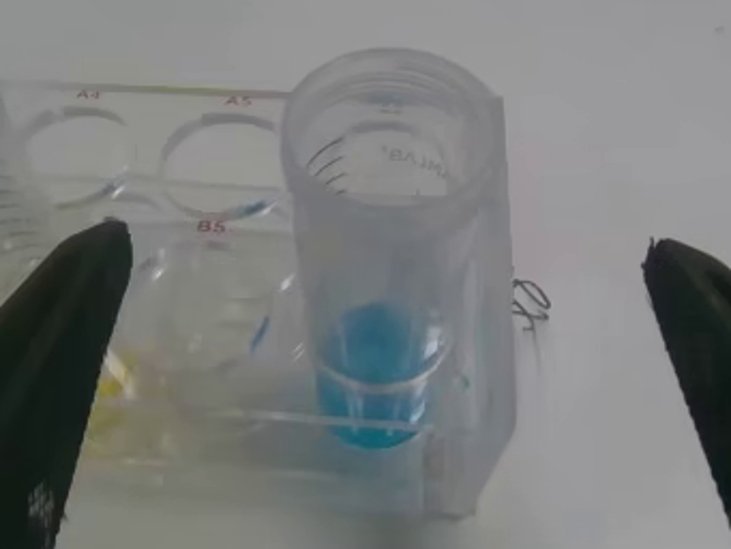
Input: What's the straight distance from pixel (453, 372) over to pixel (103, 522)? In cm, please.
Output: Going straight from pixel (453, 372) to pixel (103, 522) covers 10.7 cm.
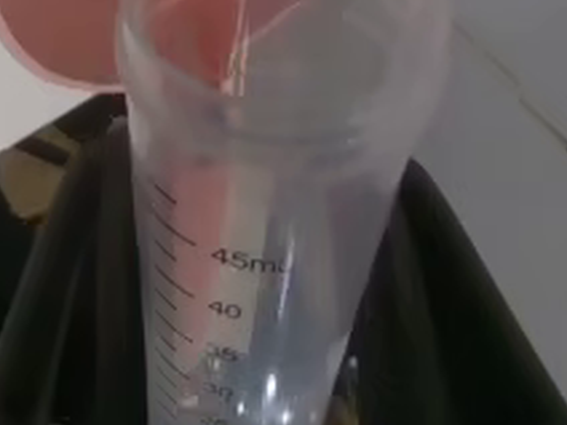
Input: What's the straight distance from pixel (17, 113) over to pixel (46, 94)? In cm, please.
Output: Going straight from pixel (17, 113) to pixel (46, 94) covers 1.5 cm.
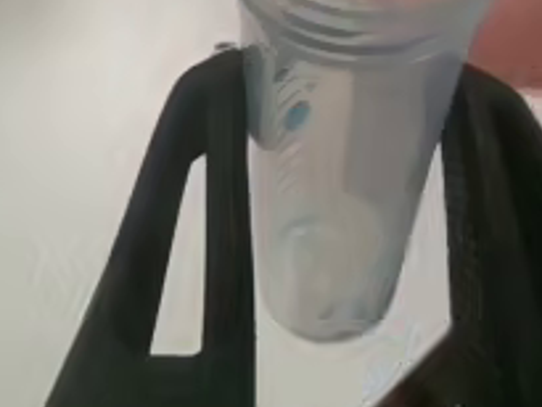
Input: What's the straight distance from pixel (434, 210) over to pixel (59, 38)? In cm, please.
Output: Going straight from pixel (434, 210) to pixel (59, 38) covers 18.5 cm.
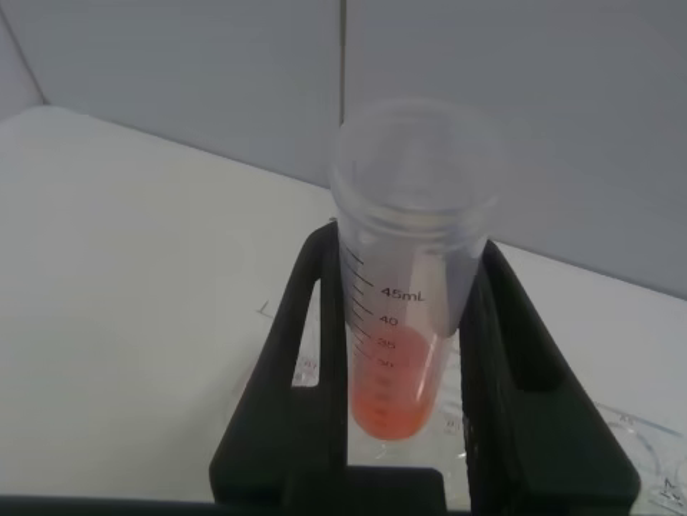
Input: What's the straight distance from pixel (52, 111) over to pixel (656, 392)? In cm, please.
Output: Going straight from pixel (52, 111) to pixel (656, 392) covers 67.6 cm.
